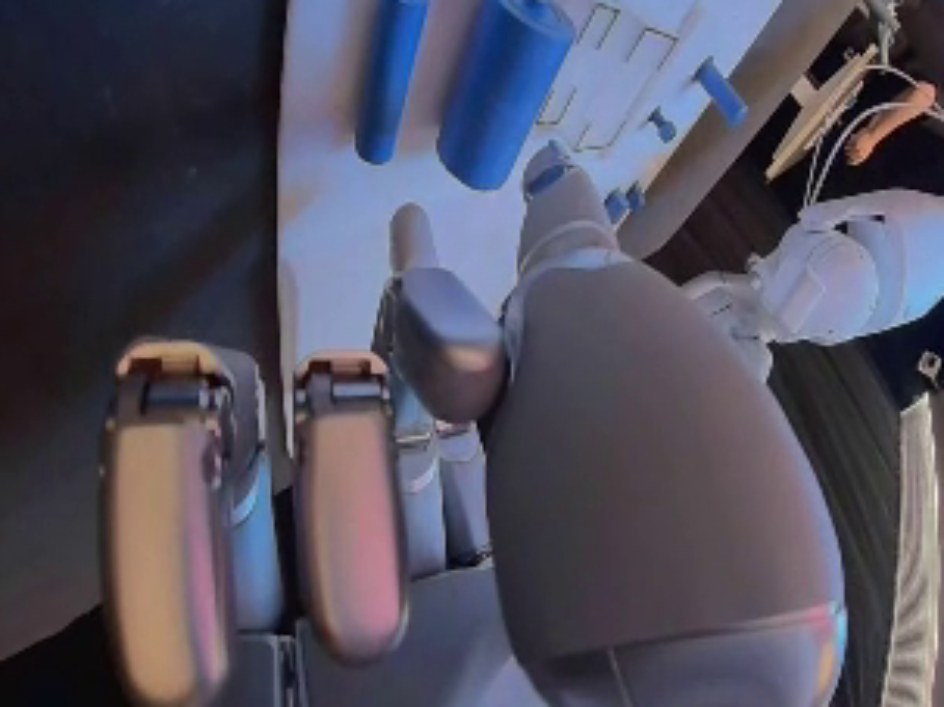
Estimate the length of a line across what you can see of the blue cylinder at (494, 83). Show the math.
Actual size ~ 3.0 cm
Edge pixels: (460, 68), (542, 105)
Apparent size = sqrt((542 - 460)**2 + (105 - 68)**2) = 90 px
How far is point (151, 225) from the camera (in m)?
0.104
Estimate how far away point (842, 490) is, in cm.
144.2
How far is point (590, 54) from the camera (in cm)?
16.8
